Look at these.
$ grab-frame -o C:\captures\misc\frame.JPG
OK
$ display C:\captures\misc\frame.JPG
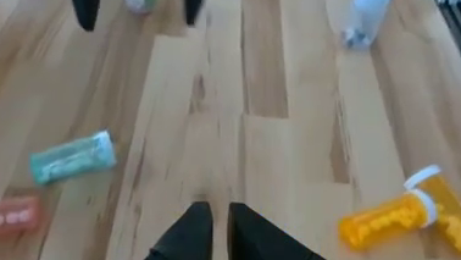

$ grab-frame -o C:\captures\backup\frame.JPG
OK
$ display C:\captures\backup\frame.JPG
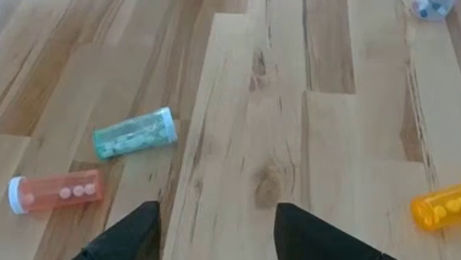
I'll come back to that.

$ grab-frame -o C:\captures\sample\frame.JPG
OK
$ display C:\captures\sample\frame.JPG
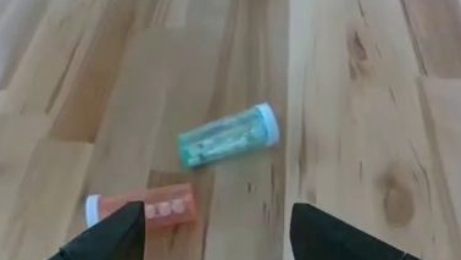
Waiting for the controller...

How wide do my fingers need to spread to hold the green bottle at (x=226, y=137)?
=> about 2.6 cm
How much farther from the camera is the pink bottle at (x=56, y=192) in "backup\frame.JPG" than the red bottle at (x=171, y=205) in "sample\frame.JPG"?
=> 5.1 cm
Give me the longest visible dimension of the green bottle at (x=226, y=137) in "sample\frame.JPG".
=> about 6.3 cm
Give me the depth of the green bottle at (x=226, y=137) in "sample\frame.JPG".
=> about 25.0 cm
